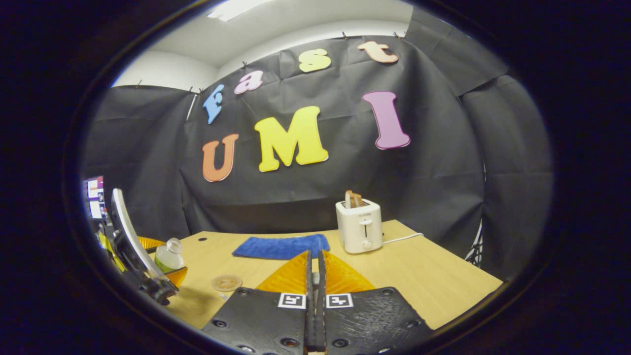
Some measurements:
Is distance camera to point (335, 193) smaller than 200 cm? yep
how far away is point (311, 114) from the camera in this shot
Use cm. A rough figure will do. 67 cm
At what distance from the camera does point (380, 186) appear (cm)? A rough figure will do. 63 cm
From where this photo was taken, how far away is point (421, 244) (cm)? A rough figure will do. 40 cm
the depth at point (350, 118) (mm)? 617 mm
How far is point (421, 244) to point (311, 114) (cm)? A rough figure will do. 73 cm
